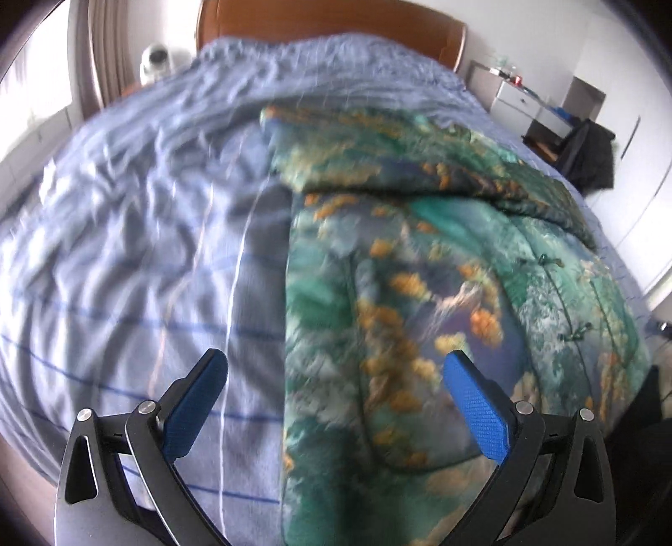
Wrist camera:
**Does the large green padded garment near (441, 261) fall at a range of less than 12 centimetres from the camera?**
No

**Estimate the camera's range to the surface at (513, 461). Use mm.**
41

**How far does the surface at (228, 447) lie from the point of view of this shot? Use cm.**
11.8

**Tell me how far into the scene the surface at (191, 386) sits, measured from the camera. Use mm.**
76

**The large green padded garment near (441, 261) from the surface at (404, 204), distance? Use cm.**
7.2

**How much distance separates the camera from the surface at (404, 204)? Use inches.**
9.3

